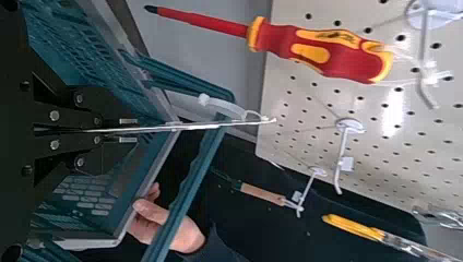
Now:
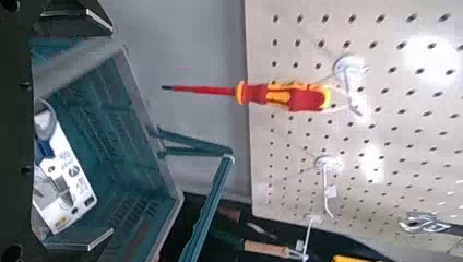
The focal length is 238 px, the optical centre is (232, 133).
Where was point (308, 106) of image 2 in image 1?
[353, 74]
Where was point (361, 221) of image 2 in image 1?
[369, 184]
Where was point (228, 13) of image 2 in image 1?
out of view
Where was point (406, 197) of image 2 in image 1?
[430, 176]
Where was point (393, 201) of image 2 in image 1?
[413, 176]
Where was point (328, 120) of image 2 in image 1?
hidden
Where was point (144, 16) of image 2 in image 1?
out of view
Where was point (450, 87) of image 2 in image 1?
out of view
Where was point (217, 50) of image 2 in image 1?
out of view
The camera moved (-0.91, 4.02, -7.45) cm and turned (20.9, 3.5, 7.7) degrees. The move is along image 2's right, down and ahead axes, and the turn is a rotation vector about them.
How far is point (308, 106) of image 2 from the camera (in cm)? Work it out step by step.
In image 1: (353, 74)
Lens distortion: small
With the camera's turn undone = (353, 74) rotated by (-20.9, -3.5, -7.7) degrees = (329, 148)
Disparity in y = 148 − 106 = 42 px
Pixels from centre = 148 − 133 = 15 px
Depth = (focal length × move down − pixels from centre × move ahead) ÷ disparity = (238 × 4.02 − 15 × (-7.45)) ÷ 42 = (956.76 − (-111.75)) ÷ 42 = 1068.51 ÷ 42 = 25.4 cm
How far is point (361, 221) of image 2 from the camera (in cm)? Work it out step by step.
In image 1: (369, 184)
Lens distortion: small
With the camera's turn undone = (369, 184) rotated by (-20.9, -3.5, -7.7) degrees = (380, 261)
Disparity in y = 261 − 221 = 40 px
Pixels from centre = 261 − 133 = 128 px
Depth = (focal length × move down − pixels from centre × move ahead) ÷ disparity = (238 × 4.02 − 128 × (-7.45)) ÷ 40 = (956.76 − (-953.6)) ÷ 40 = 1910.36 ÷ 40 = 47.8 cm
